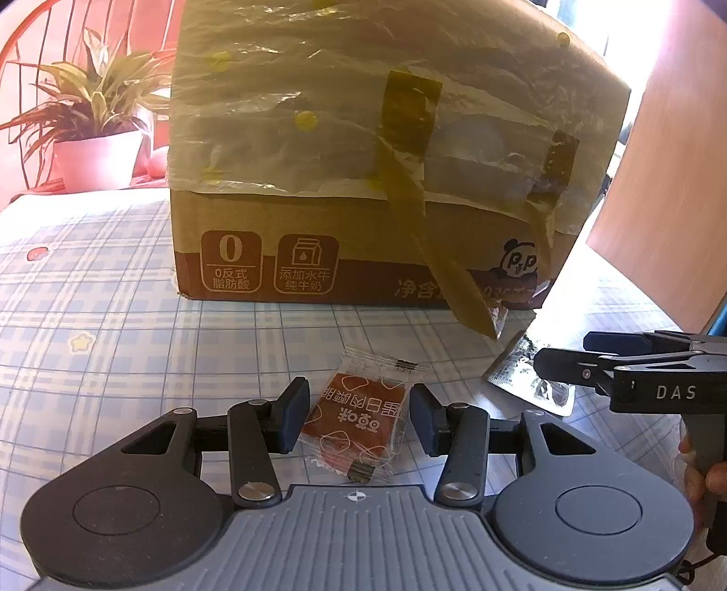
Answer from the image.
Prompt: What's the camera's distance to the spot at (401, 566) in millimeters?
Response: 40

Prompt: When you look at this photo, can you tell me which of the two, the spot at (325, 586) or the spot at (191, 326), is positioned farther away from the camera that took it?
Response: spot at (191, 326)

Prompt: How much distance separates the camera from the spot at (617, 439) in millimeters?
Response: 173

Prompt: Going by depth from the camera, is the spot at (300, 307) the nearer one relative to the spot at (161, 163)?
Response: Yes.

Prompt: What's the as-the-crow-flies distance from the spot at (300, 307) to the spot at (191, 326) in millimeters?
Response: 71

Prompt: Less than 50mm between the lens and the spot at (230, 34)?
Response: No.

